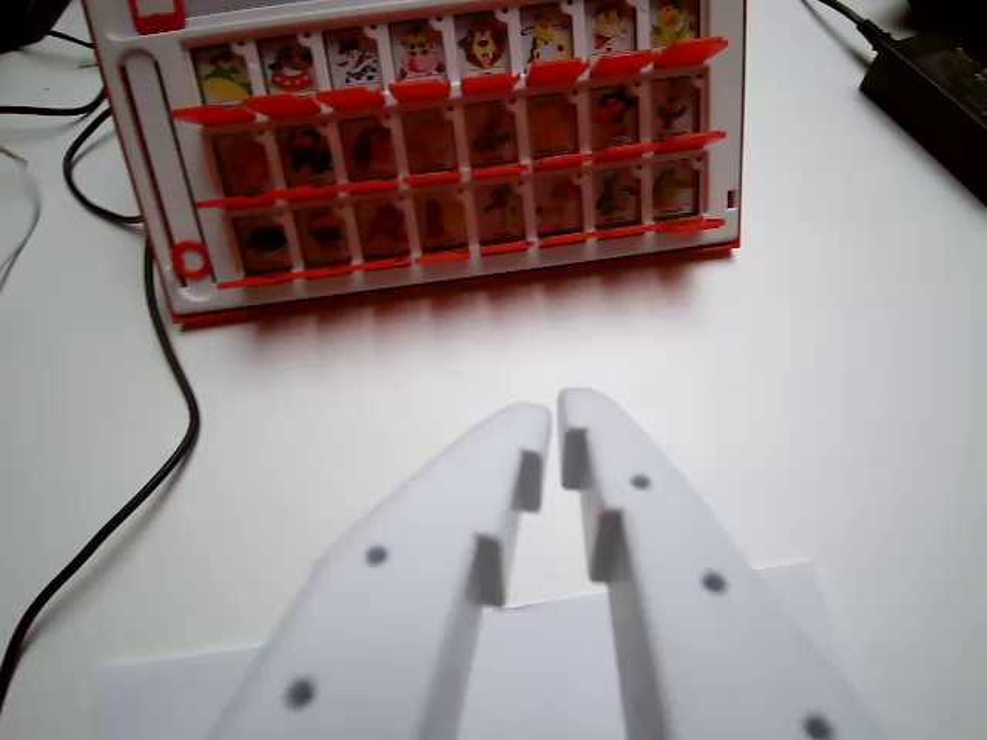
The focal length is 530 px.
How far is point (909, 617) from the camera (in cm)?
20.5
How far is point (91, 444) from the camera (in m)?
0.26
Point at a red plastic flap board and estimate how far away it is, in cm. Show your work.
Pixel: (687, 53)
Endpoints: (655, 56), (724, 48)
Span in the image = sqrt((724 - 655)^2 + (56 - 48)^2) = 69 px
Physical span: about 3.4 cm
Distance = focal length * physical span / span in the image = 530 * 3.4 / 69 = 26.1 cm
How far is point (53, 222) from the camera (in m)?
0.33
